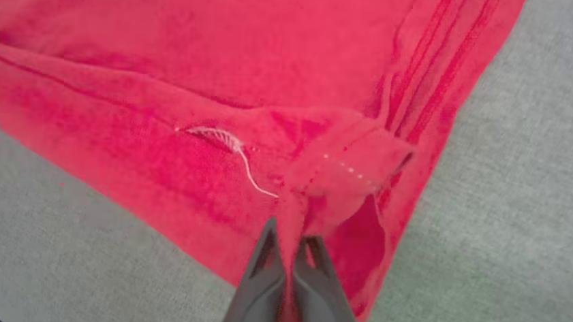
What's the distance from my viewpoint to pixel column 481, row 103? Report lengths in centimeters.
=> It's 15.5cm away.
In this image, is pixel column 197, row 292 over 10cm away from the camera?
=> yes
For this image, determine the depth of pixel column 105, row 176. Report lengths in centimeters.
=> That's 17.9cm.
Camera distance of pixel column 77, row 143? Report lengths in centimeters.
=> 18.4cm from the camera.
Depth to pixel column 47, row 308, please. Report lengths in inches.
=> Maybe 7.2in.
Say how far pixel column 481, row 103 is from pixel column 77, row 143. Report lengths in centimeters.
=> roughly 20.8cm
